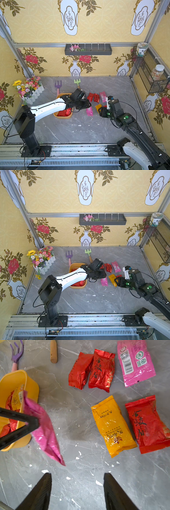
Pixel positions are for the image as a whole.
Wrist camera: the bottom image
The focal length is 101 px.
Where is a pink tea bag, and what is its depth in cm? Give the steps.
Pixel: (43, 431)
Edge pixels: (31, 433), (52, 425)
Apparent size = √((52 - 31)² + (433 - 425)²) = 22 px
Real size ≈ 3.7 cm
Depth = focal length · real size / apparent size = 101 · 3.7 / 22 = 17.0 cm
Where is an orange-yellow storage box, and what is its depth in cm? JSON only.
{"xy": [15, 380], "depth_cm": 38.1}
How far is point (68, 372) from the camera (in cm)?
32.7
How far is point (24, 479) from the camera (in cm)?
32.3
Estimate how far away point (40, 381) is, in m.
0.377
